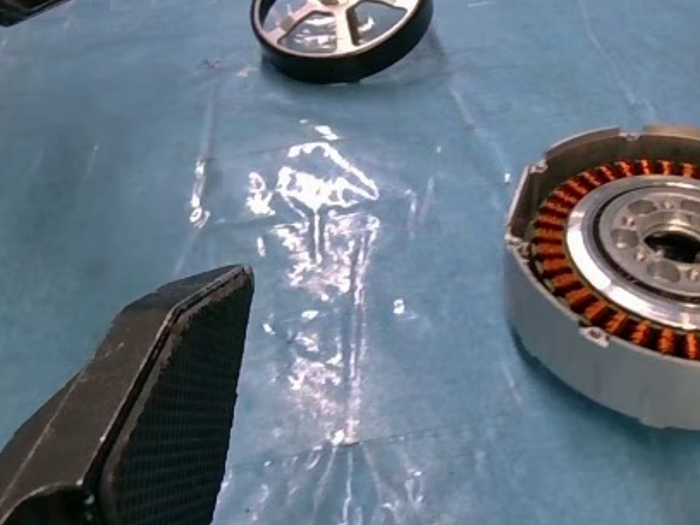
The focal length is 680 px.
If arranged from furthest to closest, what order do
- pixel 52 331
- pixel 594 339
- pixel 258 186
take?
pixel 258 186 > pixel 52 331 > pixel 594 339

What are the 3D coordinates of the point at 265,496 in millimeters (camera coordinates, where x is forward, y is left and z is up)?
(167, 20, -56)

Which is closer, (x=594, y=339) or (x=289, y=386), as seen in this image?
(x=594, y=339)

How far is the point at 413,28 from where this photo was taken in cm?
29.0

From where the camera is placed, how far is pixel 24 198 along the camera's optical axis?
0.261 metres

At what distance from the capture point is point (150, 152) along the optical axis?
0.273 metres

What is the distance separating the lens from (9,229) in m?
0.250

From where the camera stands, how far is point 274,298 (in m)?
0.210

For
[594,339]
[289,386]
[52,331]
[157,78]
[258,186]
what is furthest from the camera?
[157,78]

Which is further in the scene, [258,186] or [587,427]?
[258,186]

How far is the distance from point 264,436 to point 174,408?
10.6cm

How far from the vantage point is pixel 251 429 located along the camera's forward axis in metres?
0.180

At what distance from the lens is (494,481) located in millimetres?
161

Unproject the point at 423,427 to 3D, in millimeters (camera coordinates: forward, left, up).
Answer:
(173, -19, -42)

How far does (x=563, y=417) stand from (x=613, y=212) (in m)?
0.056

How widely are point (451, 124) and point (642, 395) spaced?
0.462ft

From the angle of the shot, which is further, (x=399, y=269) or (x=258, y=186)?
(x=258, y=186)

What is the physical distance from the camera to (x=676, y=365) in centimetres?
14.4

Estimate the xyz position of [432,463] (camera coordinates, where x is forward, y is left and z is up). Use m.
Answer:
(0.166, -0.020, -0.049)

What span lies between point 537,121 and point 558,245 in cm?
9.5

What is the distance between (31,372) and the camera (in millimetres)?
205

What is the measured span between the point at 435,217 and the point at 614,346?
8.9 centimetres

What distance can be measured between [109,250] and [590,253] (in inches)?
6.20
